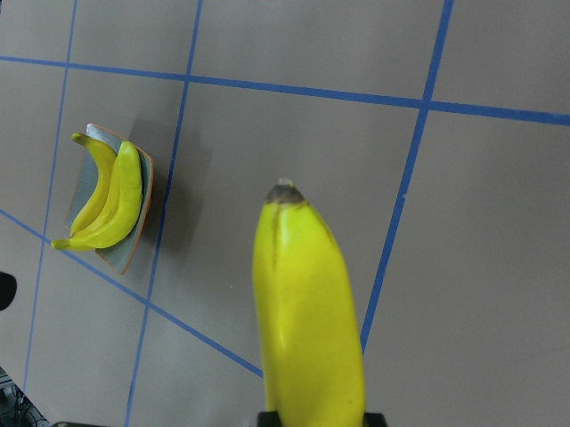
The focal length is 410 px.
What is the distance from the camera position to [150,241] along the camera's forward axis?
73.7cm

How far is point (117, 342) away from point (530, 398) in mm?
693

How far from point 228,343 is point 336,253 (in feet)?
1.730

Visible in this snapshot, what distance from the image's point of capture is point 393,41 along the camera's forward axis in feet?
1.570

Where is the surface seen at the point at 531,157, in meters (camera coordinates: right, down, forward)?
(0.239, -0.053, 0.398)

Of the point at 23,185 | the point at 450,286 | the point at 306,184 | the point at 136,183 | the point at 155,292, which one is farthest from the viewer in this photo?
the point at 23,185

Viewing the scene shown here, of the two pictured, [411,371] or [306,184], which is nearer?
[411,371]

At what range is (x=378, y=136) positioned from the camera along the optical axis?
1.603ft

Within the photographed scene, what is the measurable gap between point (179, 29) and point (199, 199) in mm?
292

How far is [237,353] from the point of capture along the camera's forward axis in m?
0.617

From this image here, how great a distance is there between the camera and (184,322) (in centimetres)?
68.5

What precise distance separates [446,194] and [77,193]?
0.664m

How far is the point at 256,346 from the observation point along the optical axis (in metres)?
0.595

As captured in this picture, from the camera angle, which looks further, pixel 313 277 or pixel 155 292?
pixel 155 292

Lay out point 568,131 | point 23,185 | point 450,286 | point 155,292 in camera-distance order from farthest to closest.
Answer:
point 23,185 → point 155,292 → point 450,286 → point 568,131

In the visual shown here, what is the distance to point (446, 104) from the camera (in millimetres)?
444

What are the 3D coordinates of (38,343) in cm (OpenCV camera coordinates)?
(-59.2, 31.7, 98.3)

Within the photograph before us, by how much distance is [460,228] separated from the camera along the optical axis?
0.436 m

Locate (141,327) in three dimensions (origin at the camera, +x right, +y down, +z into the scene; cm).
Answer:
(-26.4, 21.2, 75.2)

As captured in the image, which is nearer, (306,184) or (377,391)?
(377,391)

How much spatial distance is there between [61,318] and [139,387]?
0.983 ft

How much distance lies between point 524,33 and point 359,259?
292mm

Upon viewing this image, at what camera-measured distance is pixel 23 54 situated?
1.029 meters
